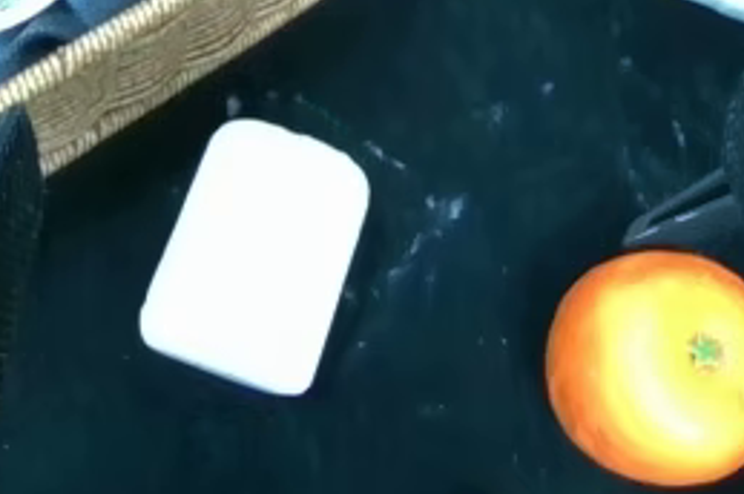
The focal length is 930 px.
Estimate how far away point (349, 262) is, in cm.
33.2
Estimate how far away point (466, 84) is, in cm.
36.7
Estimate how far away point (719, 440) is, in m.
0.277
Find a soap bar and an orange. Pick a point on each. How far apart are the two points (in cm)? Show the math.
Soap bar: pixel (257, 257), depth ≈ 30.6 cm
Orange: pixel (667, 369), depth ≈ 28.0 cm
Difference in the image plane ≈ 12.9 cm
Depth difference = 30.6 - 28.0 = 2.6 cm
Total distance = sqrt(difference in the image plane^2 + depth difference^2) = sqrt(12.9^2 + 2.6^2) = 13.2 cm
